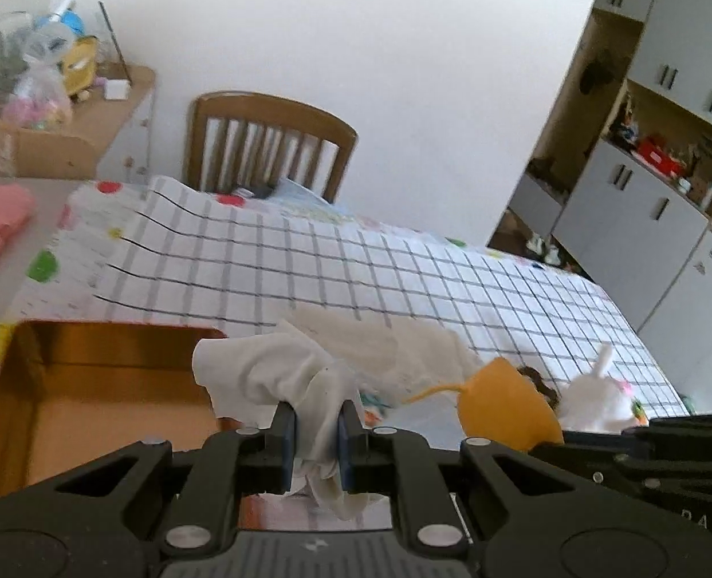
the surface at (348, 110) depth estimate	48.4 in
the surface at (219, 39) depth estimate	39.2 in
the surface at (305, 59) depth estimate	43.3 in
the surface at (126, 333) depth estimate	12.1 in
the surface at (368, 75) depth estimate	46.1 in
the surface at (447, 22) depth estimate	43.4 in
